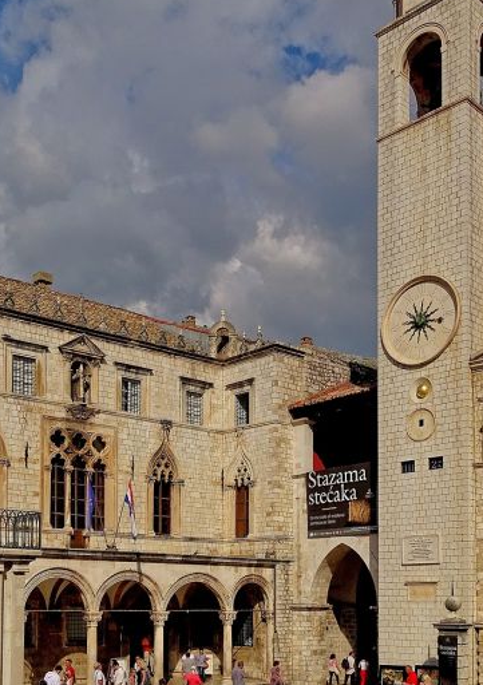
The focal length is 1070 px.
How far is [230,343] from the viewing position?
1660 inches

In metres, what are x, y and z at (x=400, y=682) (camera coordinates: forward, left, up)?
(31.51, -4.64, -9.93)

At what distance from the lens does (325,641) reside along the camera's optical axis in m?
37.7

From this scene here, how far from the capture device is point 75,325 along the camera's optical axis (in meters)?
36.7

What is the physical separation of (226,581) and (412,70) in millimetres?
18384

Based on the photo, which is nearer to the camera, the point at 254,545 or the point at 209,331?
the point at 254,545

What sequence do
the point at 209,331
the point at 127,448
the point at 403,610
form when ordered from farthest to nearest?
the point at 209,331, the point at 127,448, the point at 403,610

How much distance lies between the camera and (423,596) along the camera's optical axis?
1237 inches

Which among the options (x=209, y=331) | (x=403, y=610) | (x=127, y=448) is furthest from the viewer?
(x=209, y=331)

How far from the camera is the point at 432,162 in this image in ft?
110

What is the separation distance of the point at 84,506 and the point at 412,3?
65.9 feet

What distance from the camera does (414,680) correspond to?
91.4 ft

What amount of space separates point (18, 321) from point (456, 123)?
50.5ft

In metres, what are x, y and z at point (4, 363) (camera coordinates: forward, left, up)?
(34.76, 7.70, -0.68)

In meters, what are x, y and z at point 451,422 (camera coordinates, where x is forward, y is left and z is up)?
(31.41, -6.12, -2.32)

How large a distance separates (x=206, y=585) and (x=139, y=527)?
3.56 metres

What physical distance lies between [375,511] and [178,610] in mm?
7116

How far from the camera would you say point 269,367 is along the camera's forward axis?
129ft

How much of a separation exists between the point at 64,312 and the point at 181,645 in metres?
12.7

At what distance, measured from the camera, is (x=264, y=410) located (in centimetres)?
3940

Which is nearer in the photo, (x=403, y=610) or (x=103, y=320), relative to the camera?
(x=403, y=610)

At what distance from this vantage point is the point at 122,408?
3797 centimetres

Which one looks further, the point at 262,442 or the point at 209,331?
the point at 209,331
